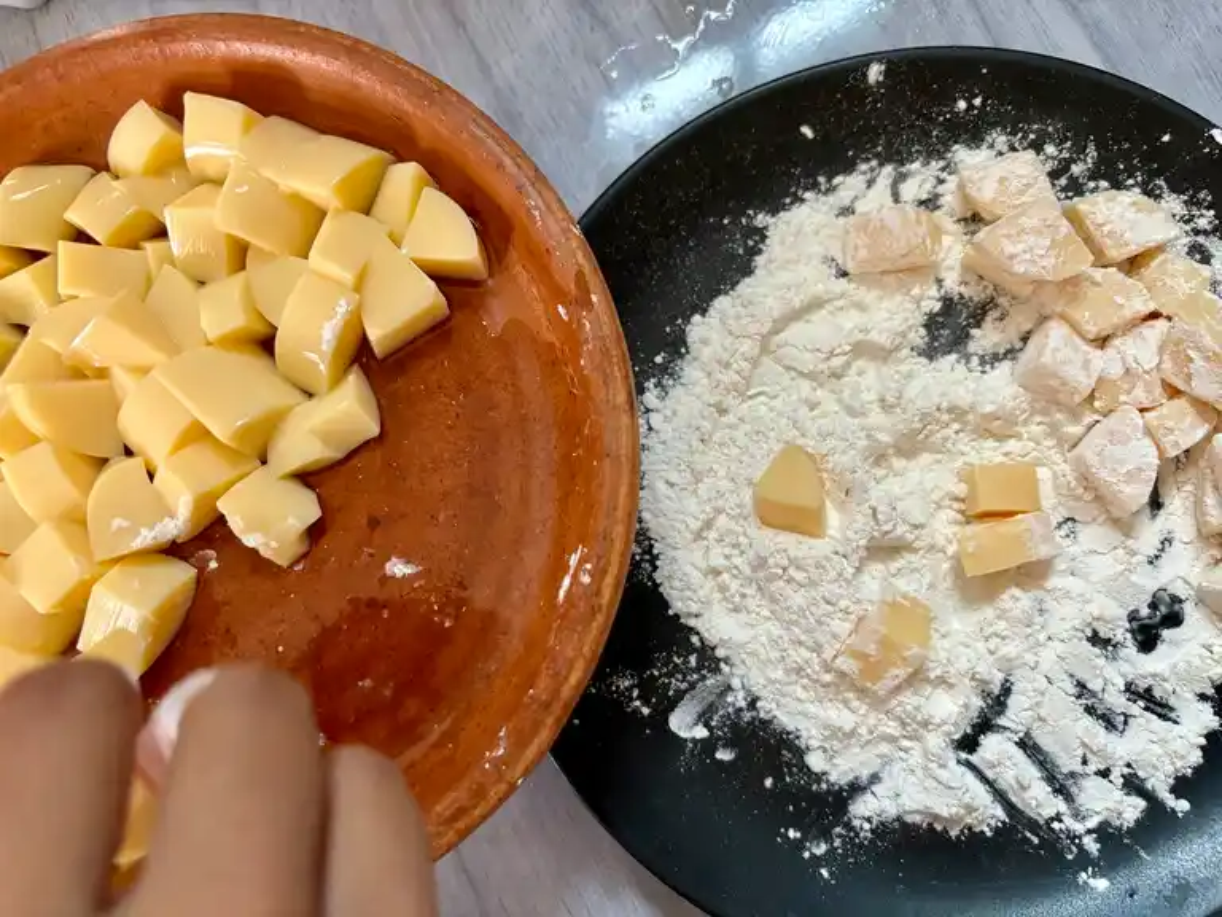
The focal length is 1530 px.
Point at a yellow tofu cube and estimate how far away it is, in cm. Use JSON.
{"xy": [231, 394], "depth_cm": 33.9}
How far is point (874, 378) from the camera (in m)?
0.379
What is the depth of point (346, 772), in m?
0.204
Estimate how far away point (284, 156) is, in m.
0.345
